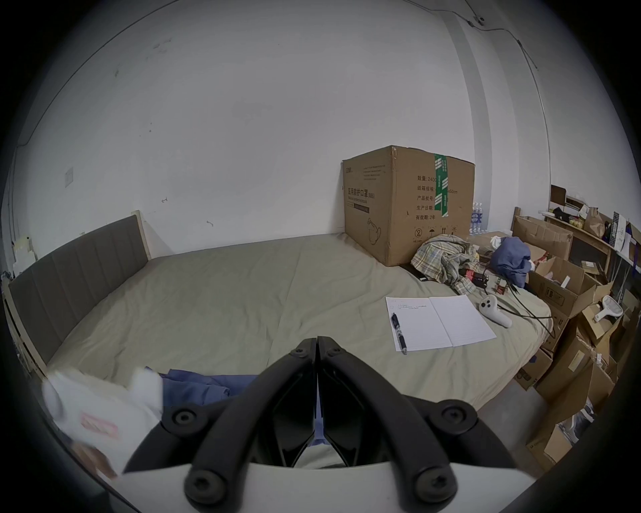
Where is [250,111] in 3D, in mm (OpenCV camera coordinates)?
(-435, -907, 907)

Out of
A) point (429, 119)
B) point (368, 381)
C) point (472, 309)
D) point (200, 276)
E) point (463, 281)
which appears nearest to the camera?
point (368, 381)

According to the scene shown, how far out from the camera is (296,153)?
1075 mm

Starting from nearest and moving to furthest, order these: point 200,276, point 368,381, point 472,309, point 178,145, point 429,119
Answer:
point 368,381
point 472,309
point 200,276
point 178,145
point 429,119

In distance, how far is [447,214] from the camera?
2.438 feet

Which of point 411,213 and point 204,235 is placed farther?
point 204,235

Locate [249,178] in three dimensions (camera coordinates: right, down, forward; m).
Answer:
(-0.449, -0.495, 1.078)

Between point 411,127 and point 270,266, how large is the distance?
1.377m

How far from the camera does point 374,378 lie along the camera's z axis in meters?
0.063

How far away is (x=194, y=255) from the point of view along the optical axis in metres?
1.040

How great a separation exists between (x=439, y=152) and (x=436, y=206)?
3.002 feet

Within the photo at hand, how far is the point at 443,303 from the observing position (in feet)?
1.652

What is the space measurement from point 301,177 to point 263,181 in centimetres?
23.9

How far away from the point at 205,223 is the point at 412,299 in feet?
4.143

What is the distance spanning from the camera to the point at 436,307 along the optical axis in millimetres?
494

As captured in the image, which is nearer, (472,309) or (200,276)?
(472,309)

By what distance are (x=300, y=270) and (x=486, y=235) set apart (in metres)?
1.226

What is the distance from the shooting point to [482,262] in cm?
63.7

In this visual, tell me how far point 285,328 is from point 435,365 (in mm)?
370

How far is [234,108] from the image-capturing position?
0.873 m

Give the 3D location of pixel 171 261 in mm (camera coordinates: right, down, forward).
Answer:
(-950, 25, 969)

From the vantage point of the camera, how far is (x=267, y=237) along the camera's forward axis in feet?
4.076

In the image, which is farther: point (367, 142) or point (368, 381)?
point (367, 142)
